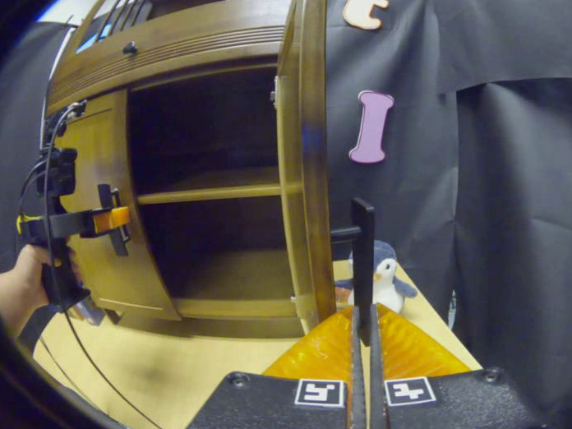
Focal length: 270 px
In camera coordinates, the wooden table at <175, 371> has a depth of 18.3 in.
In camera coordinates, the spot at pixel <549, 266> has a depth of 15.5 in.
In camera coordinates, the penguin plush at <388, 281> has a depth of 20.4 in.
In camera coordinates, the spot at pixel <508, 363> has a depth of 19.8 in.
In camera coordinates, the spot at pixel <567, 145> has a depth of 12.1 in.
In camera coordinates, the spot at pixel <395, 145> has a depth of 37.1 in.
